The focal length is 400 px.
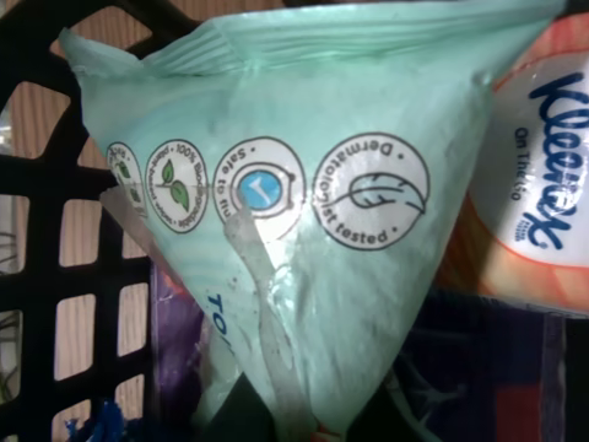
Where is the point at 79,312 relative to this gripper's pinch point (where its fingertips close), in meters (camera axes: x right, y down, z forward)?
(-0.069, -0.005, 0.030)

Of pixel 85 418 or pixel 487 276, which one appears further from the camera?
pixel 85 418

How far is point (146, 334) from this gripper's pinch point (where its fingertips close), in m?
0.08

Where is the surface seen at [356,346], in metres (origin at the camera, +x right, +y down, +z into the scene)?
(0.010, 0.021, 0.066)

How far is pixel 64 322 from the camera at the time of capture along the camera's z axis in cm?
12.1

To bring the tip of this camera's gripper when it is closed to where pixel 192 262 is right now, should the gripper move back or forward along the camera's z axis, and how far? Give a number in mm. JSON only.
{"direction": "back", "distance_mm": 21}

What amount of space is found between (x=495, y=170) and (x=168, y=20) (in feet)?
0.25

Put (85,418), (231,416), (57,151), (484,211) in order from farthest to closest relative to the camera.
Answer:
1. (85,418)
2. (57,151)
3. (484,211)
4. (231,416)

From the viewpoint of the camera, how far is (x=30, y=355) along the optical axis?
0.11 meters

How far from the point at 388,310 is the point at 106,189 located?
0.323ft

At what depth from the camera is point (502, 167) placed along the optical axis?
0.264 feet

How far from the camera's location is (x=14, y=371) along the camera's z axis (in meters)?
0.11

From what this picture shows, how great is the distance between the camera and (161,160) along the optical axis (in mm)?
75

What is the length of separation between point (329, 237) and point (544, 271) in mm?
47

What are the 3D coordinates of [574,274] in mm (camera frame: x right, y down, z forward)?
(55, 11, 77)

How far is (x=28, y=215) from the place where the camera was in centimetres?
10.7

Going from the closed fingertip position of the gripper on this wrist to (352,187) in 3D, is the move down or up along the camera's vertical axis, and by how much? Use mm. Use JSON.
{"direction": "up", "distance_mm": 39}

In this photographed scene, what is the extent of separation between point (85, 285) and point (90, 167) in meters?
0.04

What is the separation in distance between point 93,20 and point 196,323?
8.6 cm

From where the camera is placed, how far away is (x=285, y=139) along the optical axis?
6.7 cm

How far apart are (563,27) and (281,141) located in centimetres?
5.9

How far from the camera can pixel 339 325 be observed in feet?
0.22

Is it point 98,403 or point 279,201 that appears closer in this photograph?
point 279,201

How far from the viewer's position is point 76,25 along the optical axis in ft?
0.28

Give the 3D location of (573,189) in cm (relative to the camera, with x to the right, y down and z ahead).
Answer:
(5.4, -0.6, 7.5)

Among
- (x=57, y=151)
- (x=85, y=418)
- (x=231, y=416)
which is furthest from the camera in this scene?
(x=85, y=418)

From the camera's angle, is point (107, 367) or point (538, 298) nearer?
point (538, 298)
